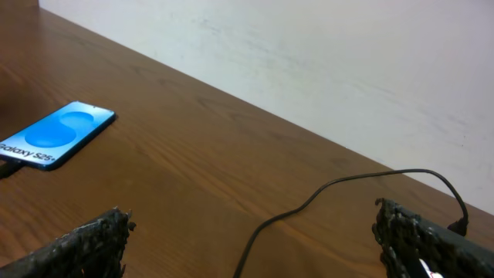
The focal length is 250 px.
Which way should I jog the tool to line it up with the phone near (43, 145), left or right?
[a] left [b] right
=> [a]
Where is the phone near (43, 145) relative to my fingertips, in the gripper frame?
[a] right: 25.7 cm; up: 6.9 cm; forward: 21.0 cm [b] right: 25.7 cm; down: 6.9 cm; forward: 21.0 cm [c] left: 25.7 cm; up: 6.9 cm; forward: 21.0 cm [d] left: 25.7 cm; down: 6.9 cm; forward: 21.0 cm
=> [d]
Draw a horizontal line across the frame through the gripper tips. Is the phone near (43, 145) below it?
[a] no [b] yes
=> [a]
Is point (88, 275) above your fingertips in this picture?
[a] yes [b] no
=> [b]
